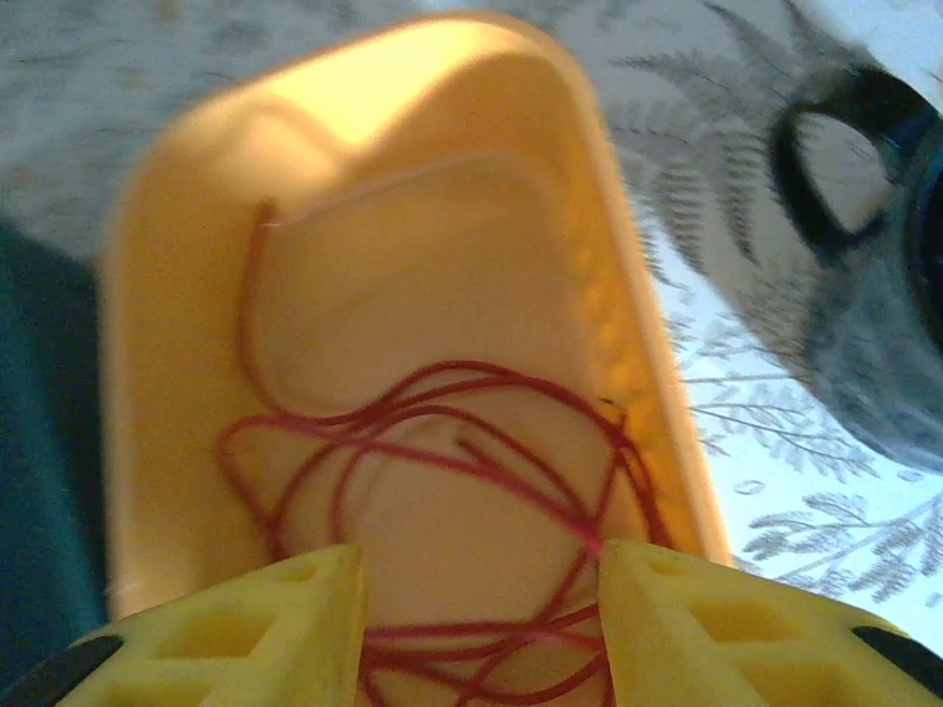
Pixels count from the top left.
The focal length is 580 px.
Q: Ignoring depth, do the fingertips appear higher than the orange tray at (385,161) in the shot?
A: nope
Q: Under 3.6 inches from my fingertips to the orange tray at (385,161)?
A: nope
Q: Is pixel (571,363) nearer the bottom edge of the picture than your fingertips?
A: nope
